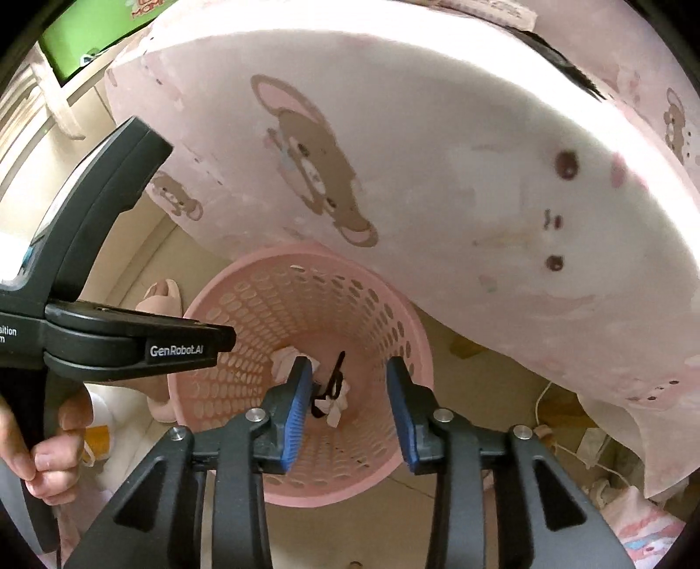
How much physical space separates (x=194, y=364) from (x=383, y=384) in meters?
0.282

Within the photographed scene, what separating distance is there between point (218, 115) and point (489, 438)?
0.173 m

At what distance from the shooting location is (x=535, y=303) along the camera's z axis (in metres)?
0.082

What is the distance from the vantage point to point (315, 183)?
11.1 centimetres

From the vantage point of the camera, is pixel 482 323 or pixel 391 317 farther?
pixel 391 317

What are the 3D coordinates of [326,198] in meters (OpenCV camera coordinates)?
(-0.011, -0.044, 0.117)

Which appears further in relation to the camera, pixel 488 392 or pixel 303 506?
pixel 488 392

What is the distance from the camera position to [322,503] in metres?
0.174

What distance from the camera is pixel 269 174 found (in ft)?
0.420

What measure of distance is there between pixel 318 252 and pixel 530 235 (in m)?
0.209

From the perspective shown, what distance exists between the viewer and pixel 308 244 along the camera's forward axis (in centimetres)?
25.5

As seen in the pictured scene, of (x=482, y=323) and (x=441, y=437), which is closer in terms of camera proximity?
(x=441, y=437)

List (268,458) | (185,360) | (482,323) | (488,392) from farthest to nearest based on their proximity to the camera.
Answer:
(488,392), (482,323), (185,360), (268,458)

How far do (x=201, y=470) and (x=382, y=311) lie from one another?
23.4 centimetres

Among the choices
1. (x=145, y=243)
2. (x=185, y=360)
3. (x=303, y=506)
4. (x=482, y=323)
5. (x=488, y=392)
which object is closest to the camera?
(x=185, y=360)

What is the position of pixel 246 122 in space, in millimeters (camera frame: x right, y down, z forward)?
(-45, -75, 93)

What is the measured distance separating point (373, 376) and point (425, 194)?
0.346 metres

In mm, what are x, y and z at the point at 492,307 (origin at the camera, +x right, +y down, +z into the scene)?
(63, 5, 106)

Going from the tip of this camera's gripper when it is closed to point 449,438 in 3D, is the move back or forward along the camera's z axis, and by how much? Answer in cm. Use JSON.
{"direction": "back", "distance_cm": 6.5}

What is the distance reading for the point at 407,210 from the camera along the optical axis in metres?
0.090

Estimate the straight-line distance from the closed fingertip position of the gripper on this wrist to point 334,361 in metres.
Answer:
0.306

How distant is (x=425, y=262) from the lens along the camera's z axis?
0.114m

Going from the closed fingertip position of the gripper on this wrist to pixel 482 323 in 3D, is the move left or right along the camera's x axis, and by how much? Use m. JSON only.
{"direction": "right", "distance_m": 0.070}

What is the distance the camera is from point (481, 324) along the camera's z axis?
0.132 meters

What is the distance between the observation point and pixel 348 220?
0.124m

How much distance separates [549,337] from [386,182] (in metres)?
0.093

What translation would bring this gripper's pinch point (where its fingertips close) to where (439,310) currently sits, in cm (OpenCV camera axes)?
(5.4, -2.7, 2.8)
